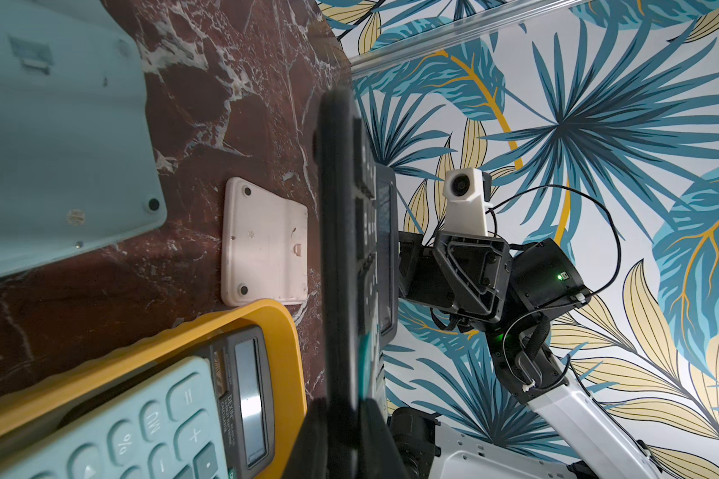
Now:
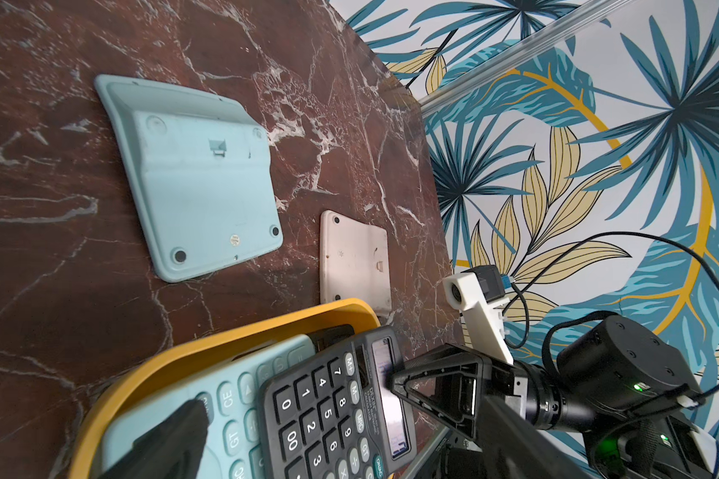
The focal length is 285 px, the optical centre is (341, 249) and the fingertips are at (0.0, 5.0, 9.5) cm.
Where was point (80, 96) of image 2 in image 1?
out of view
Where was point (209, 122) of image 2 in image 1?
[12, 4]
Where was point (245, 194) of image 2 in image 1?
[98, 146]
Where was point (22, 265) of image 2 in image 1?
out of view
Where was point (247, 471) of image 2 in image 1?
out of view
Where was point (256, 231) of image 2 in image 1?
[119, 205]
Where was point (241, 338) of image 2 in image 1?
[75, 396]
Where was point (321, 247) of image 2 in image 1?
[225, 225]
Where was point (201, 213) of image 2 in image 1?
out of view
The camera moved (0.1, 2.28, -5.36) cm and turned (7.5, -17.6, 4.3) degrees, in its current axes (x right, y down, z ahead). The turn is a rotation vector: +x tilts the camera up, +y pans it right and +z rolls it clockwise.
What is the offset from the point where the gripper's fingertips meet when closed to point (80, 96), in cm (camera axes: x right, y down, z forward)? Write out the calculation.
Match in image 1: out of view, so can't triangulate
Estimated depth ≈ 19.1 cm
Right of the camera ≈ -17.6 cm
Down from the camera ≈ -9.6 cm
From the fingertips = (right, down, depth) - fingertips = (-17.6, -9.6, 19.1) - (0.0, 5.0, 9.5) = (-17.6, -14.6, 9.6) cm
Between the fingers? no
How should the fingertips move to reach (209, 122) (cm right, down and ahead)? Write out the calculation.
Match in image 1: (12, 4)
Lens distortion: small
Corrected for the turn = (12, 4) rotated by (-7.5, 17.6, -4.3) degrees = (171, 122)
Parallax in x = 171 - 209 = -38 px
Pixels from centre = 171 - 341 = -170 px
Depth = (focal length × move right - pixels from centre × move ahead) / parallax = (285 × 0.1 - (-170) × (-5.36)) / (-38) = (28.5 - 911.2) / (-38) = -882.7 / (-38) = 23.2 cm
Right of the camera ≈ -10.8 cm
Down from the camera ≈ -9.7 cm
From the fingertips = (right, down, depth) - fingertips = (-10.8, -9.7, 23.2) - (0.0, 5.0, 9.5) = (-10.8, -14.7, 13.7) cm
Between the fingers? no
